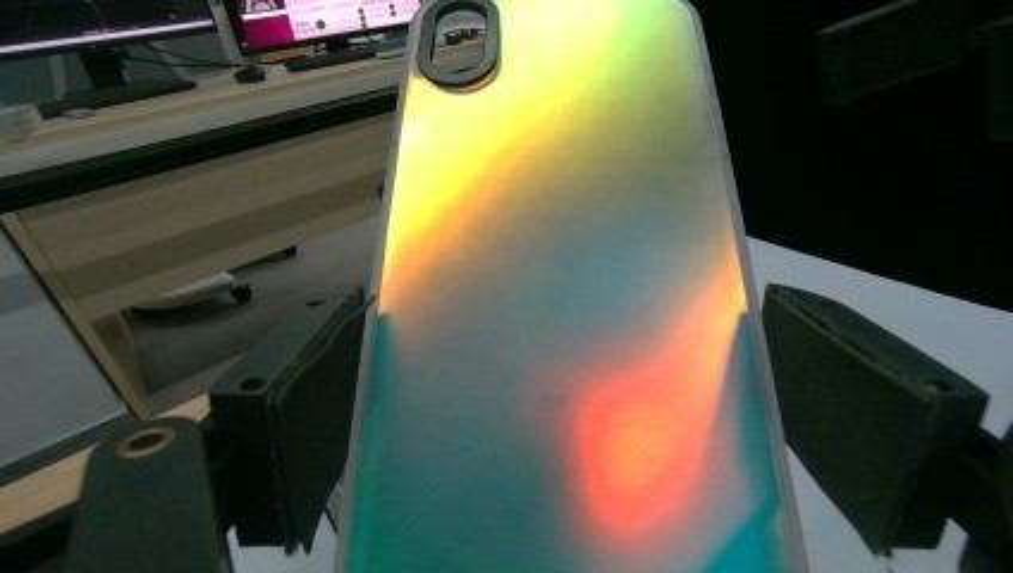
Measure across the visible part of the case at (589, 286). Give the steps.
True size: about 6.6 cm
Endpoints: (371, 286), (753, 286)
Size in the image = 753 - 371 = 382 px
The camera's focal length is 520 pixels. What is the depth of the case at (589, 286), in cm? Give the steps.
Depth = focal length * true size / size in the image = 520 * 6.6 / 382 = 9.0 cm
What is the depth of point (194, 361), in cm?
155.4
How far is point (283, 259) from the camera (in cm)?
209.0
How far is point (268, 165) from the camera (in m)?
1.326
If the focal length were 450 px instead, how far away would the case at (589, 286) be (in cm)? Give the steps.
Depth = focal length * true size / size in the image = 450 * 6.6 / 382 = 7.8 cm
